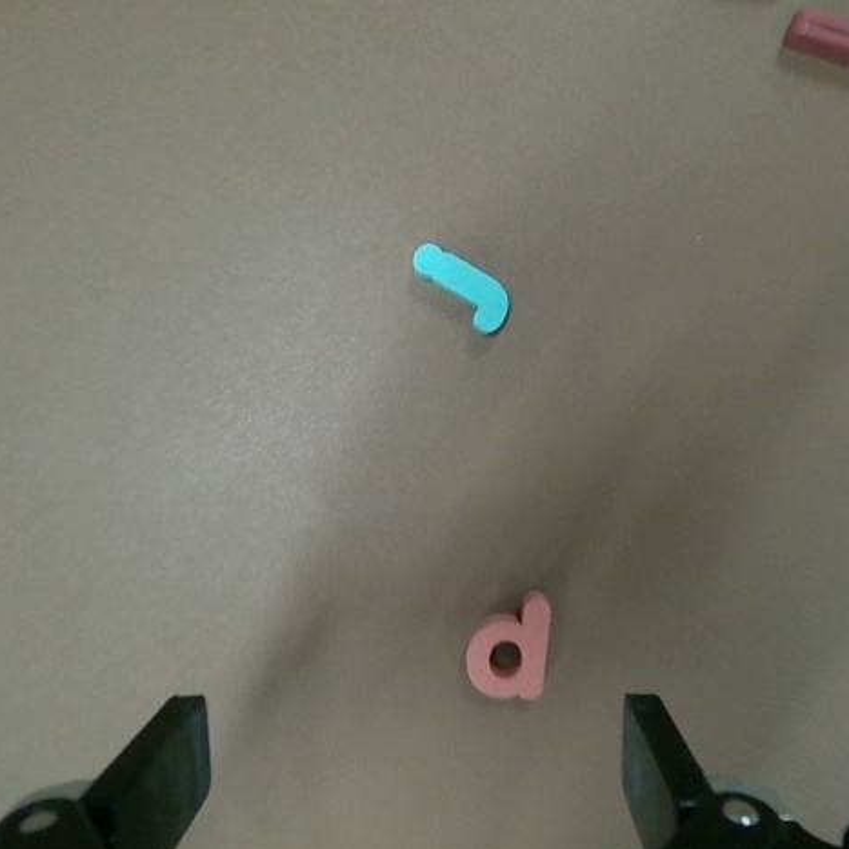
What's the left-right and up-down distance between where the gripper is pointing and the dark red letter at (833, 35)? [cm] right 12.6 and up 18.4
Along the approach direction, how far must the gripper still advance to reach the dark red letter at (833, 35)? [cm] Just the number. 7.0
